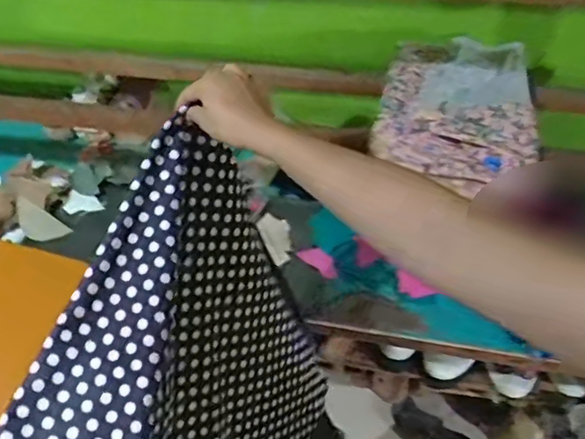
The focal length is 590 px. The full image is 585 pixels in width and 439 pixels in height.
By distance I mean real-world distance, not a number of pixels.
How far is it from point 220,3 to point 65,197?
459 mm

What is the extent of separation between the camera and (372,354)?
3.474ft

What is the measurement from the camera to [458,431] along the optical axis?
137.5 centimetres

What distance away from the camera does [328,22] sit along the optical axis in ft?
3.50

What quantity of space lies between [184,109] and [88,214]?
21.35 inches

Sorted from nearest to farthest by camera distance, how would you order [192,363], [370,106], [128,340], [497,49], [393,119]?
[128,340] → [192,363] → [393,119] → [497,49] → [370,106]

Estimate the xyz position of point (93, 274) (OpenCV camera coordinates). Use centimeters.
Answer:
(-18.9, 5.2, 56.1)

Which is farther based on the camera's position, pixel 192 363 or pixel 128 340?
pixel 192 363

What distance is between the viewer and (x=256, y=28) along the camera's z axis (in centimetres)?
112.8

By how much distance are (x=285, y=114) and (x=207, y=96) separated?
2.125 ft

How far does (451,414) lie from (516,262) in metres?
1.11

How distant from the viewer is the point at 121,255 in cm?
57.6

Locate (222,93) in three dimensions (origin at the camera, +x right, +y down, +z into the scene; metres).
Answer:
(-0.066, -0.119, 0.558)

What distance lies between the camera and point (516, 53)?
0.92 m

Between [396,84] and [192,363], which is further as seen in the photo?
[396,84]

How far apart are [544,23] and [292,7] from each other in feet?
1.45

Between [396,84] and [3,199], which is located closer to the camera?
[396,84]

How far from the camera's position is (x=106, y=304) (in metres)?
0.56

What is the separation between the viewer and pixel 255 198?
113.1 centimetres

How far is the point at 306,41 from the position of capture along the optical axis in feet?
3.74

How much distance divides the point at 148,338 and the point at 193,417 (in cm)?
19.2

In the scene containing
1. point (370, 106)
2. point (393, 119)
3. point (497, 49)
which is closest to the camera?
point (393, 119)

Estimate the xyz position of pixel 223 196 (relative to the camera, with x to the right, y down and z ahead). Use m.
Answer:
(-0.080, -0.027, 0.688)
